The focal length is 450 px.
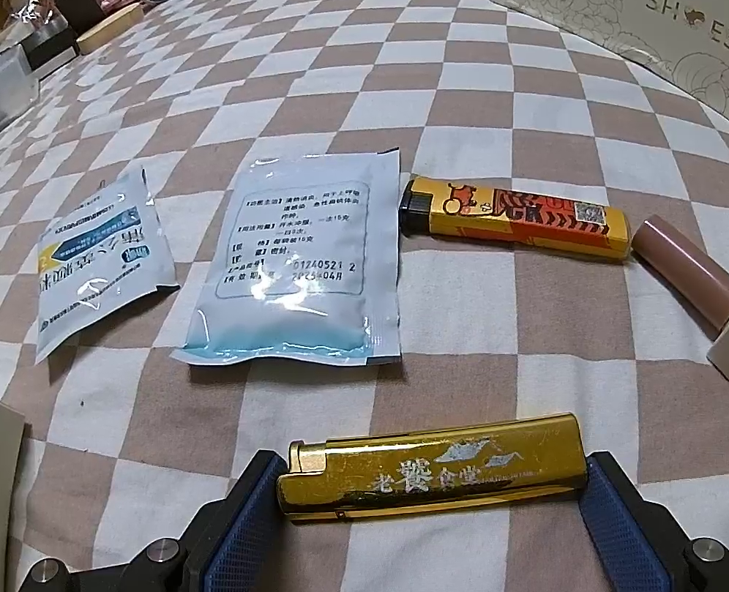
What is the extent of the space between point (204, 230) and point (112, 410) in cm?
7.8

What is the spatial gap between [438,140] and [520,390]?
11.8 cm

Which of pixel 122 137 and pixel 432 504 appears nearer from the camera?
pixel 432 504

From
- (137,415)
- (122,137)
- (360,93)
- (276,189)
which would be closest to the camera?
(137,415)

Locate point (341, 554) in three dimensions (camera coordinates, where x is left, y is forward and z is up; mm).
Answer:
(8, 97, -62)

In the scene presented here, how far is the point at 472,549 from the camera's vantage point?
3.66 inches

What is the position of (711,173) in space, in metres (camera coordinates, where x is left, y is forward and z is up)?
(-0.157, 0.159, 0.062)

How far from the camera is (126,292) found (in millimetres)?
153

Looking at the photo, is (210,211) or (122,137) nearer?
(210,211)

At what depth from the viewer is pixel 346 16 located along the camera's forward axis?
0.30 metres

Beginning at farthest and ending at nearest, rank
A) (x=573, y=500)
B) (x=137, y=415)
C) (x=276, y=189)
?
(x=276, y=189), (x=137, y=415), (x=573, y=500)

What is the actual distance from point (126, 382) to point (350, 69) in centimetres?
20.3

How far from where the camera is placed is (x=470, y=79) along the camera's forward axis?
0.724 feet

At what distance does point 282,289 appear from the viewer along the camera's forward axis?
0.14 m

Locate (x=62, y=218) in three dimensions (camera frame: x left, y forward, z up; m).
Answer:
(0.167, 0.205, 0.046)

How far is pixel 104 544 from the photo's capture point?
0.341 ft

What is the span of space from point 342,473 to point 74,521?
0.09 metres

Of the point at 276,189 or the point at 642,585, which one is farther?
the point at 276,189

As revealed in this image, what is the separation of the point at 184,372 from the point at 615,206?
0.17m

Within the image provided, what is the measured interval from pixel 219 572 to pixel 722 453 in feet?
0.43

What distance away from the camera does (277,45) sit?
0.28m

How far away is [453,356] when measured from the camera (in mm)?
125

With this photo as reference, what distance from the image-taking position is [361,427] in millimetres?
116
